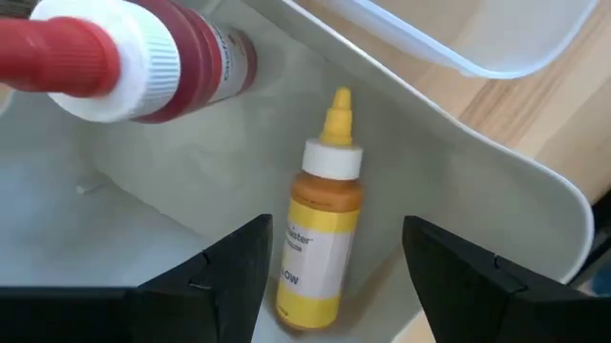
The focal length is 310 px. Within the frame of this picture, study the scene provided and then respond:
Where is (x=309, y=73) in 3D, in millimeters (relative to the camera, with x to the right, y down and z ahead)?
(1, -52, 158)

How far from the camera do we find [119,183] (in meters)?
0.180

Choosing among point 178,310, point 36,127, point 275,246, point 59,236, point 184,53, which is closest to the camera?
point 178,310

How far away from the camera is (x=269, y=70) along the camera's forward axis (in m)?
0.158

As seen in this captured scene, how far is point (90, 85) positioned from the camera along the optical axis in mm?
63

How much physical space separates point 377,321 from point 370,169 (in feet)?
0.269

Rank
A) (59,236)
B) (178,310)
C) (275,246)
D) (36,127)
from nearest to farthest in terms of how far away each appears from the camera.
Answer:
(178,310), (36,127), (59,236), (275,246)

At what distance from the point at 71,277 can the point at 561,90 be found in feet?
0.831

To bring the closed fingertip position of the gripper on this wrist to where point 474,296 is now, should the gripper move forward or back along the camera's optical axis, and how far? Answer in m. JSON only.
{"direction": "back", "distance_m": 0.043}

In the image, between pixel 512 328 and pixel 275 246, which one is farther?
pixel 275 246

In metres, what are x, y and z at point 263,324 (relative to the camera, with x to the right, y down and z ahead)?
(-0.023, 0.078, 0.160)

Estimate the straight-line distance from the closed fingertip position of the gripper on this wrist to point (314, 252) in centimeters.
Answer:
4.2

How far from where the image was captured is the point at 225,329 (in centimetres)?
6.5

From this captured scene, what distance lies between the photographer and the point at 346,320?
0.183 m

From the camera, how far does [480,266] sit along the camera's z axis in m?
0.068

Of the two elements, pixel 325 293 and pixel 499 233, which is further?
pixel 325 293

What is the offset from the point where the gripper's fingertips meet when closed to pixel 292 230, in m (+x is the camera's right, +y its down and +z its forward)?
(-0.018, 0.008, 0.041)

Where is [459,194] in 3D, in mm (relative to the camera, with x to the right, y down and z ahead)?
(77, 10, 156)

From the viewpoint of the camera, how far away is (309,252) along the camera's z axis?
146 millimetres

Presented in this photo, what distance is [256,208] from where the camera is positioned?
0.181 meters

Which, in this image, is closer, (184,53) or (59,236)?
(184,53)

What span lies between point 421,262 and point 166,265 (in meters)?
0.132

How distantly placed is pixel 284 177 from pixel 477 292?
0.122 m

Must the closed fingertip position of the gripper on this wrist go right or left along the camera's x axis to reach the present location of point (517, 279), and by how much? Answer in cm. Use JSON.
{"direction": "right", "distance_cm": 3.3}

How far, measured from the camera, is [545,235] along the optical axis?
10.2cm

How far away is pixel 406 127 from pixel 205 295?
0.135 metres

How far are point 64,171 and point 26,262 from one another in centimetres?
4.2
